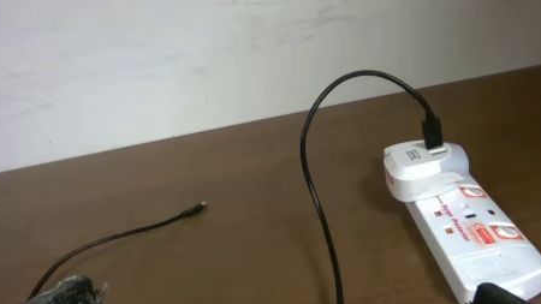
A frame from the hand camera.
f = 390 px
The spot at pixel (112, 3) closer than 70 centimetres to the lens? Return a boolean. true
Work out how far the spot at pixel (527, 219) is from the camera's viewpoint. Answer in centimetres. Looks like 32.6 centimetres.
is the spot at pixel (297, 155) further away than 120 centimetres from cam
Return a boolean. false
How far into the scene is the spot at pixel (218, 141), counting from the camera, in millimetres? Depth: 590 millimetres.
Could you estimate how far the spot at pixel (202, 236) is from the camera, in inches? Depth: 15.7 inches.
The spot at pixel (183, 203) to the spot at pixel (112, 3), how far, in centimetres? About 29.8 centimetres.
